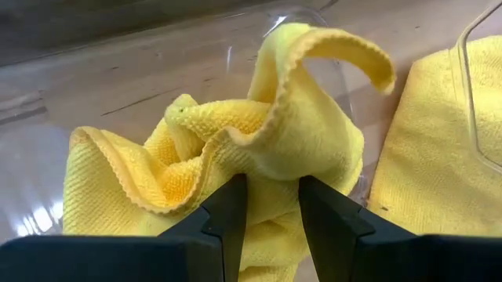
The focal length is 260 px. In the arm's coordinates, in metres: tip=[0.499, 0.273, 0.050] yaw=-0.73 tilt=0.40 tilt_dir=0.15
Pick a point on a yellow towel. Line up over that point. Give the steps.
Yellow towel: pixel (259, 141)
Spot straight below the gripper: (276, 187)
Offset right in the image: about -0.014 m
Offset up in the image: about 0.021 m
Image right, in the arm's axes = (cos(yaw), sin(yaw)) = (cos(-0.73), sin(-0.73)) = (0.745, -0.667)
Image up, in the arm's axes = (-sin(yaw), cos(yaw)) = (0.667, 0.745)
Move = offset right * image right + offset up * image up = -0.014 * (0.745, -0.667) + 0.021 * (0.667, 0.745) = (0.004, 0.025) m
New position = tip + move = (0.499, 0.273) + (0.004, 0.025) = (0.503, 0.298) m
Length of the move = sqrt(0.004^2 + 0.025^2) = 0.025 m
Lined up to begin with (within 0.02 m)? 0.025 >= 0.02, so no
